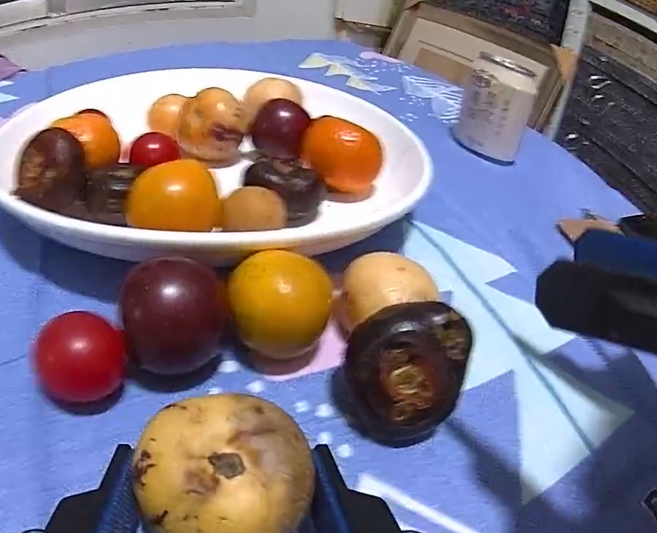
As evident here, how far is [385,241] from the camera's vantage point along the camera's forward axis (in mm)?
239

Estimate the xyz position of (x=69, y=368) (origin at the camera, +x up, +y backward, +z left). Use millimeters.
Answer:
(-29, -117, 77)

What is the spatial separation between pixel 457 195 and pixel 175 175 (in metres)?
0.207

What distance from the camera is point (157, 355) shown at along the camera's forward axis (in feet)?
0.429

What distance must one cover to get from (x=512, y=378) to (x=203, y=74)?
0.310m

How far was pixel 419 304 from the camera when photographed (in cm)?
14.7

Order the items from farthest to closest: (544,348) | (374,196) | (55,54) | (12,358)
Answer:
(55,54) → (374,196) → (544,348) → (12,358)

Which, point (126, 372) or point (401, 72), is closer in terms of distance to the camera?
point (126, 372)

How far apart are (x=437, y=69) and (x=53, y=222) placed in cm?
142.0

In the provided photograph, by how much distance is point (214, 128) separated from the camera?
9.49 inches

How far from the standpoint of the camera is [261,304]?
0.473 ft

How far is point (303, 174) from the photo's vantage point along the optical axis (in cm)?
21.6

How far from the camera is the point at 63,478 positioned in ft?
0.355

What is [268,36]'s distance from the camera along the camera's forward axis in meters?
1.351

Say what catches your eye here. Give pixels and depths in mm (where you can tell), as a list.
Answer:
- red tomato [78,355]: 119 mm
- white plate [399,184]
- dark plum [173,313]: 131 mm
- blotchy yellow fruit [223,476]: 88 mm
- pale round fruit [388,287]: 165 mm
- dark brown fruit [410,370]: 136 mm

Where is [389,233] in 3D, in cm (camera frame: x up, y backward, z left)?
(1.8, -24.6, -3.3)

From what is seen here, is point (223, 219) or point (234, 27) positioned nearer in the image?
point (223, 219)

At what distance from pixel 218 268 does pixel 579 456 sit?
0.165 metres
